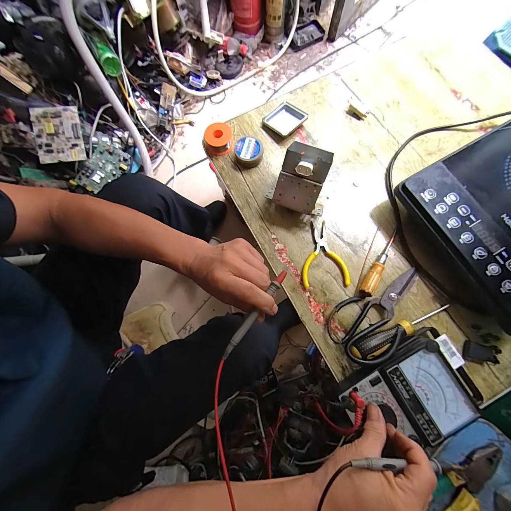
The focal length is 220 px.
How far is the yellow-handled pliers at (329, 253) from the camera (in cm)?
39.4
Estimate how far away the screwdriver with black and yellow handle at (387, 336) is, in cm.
35.3
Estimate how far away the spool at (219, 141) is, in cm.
44.0
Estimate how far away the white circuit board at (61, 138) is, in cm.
79.3
